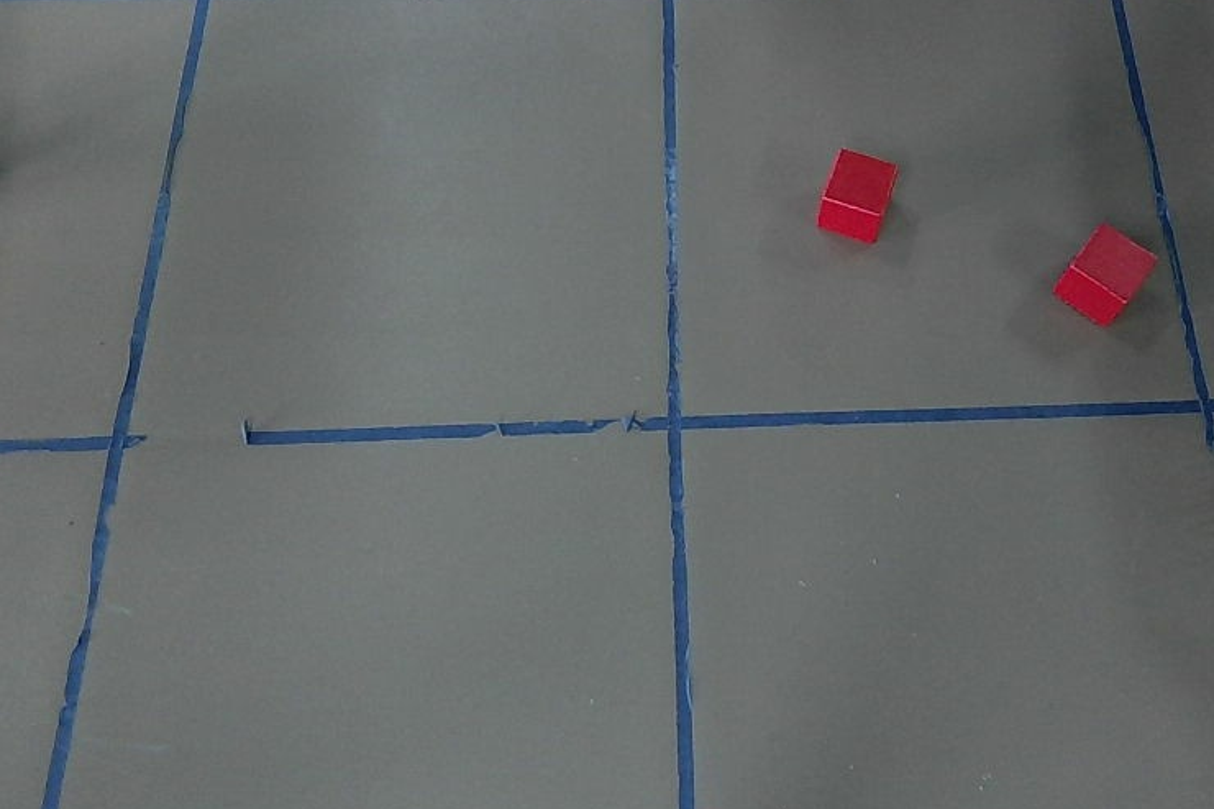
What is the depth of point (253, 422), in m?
0.820
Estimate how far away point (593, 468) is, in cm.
81.8
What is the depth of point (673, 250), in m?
0.893
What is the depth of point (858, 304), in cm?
88.1
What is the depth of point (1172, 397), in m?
0.857
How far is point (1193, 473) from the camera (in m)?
0.840
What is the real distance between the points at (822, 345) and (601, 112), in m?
0.272
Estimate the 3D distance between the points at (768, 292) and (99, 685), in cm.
53.3
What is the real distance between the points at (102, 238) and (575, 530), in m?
0.440
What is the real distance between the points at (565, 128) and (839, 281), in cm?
26.0
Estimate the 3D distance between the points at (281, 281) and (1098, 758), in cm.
68.1
